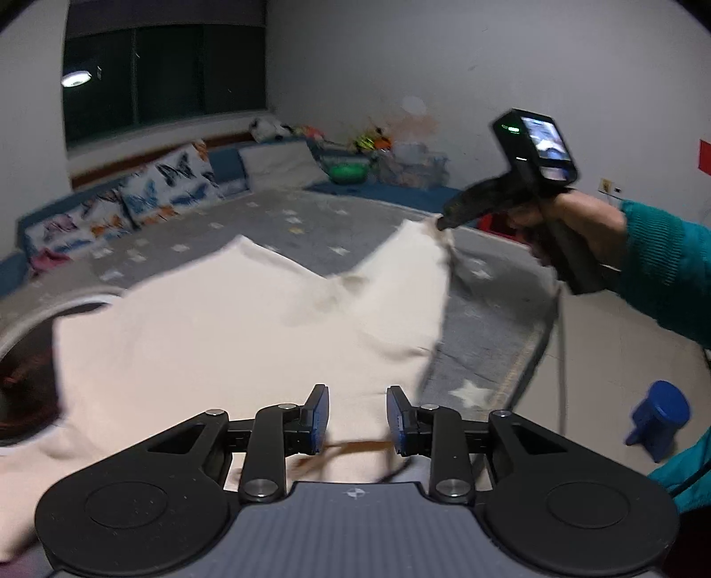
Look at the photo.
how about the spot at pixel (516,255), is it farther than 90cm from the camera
no
